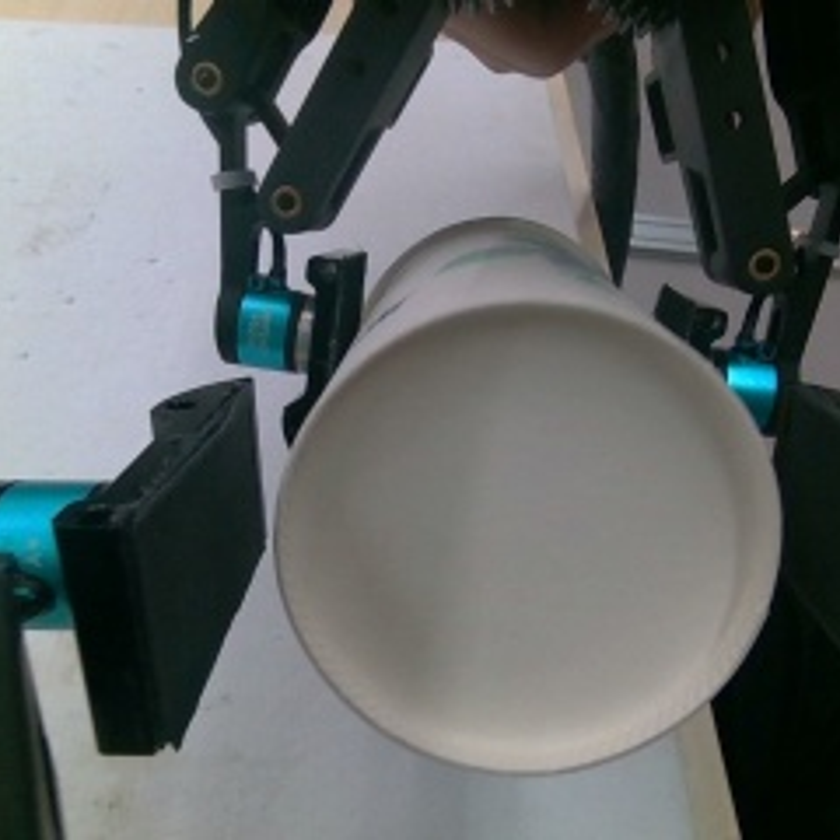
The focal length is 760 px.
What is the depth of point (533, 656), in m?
0.078
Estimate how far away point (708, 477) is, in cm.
7.3
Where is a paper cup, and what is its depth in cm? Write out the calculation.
Pixel: (526, 526)
Endpoints: (344, 369), (709, 695)
Apparent span = √((709 − 344)² + (695 − 369)²) = 489 px
True span ≈ 5.0 cm
Distance = focal length × true span ÷ apparent span = 760 × 5.0 ÷ 489 = 7.8 cm
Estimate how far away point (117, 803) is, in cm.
18.4
